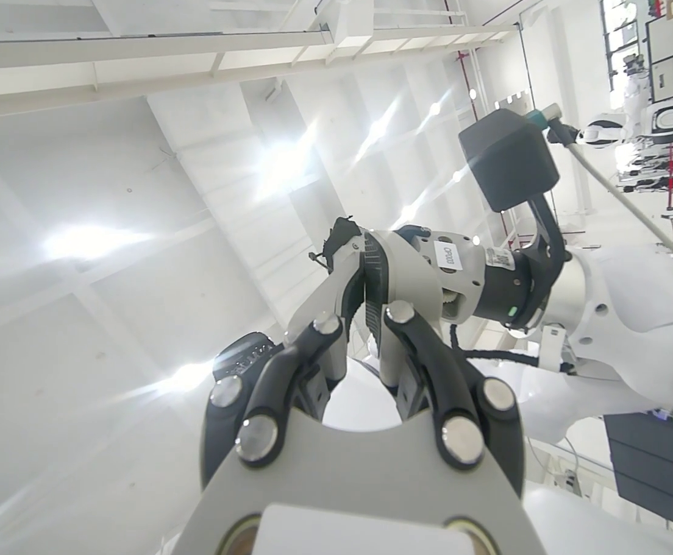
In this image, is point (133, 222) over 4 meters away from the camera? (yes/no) No
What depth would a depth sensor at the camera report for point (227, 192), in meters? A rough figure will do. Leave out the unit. 2.7
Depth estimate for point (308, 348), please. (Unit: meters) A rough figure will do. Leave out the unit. 0.1
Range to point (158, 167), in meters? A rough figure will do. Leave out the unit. 2.6
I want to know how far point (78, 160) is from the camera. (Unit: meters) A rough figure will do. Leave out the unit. 2.4
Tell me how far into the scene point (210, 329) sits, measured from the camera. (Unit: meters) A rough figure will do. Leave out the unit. 3.0
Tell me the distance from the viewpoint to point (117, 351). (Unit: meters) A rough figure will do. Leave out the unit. 2.6
